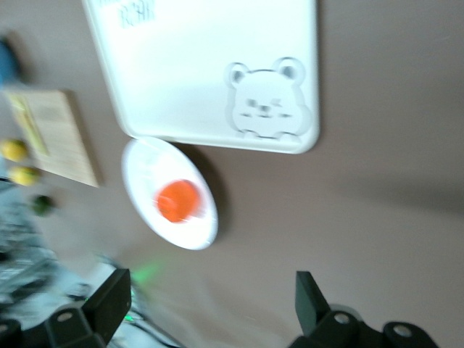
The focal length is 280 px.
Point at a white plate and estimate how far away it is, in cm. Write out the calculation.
Location: (154, 163)
Edge pixels: (134, 139), (206, 247)
Apparent size = sqrt((206 - 134)^2 + (247 - 139)^2) = 130 px
True size: about 22.5 cm
Depth = focal length * true size / apparent size = 280 * 22.5 / 130 = 48.5 cm
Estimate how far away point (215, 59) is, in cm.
36.1
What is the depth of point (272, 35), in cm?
30.6
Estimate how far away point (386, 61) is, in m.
0.260
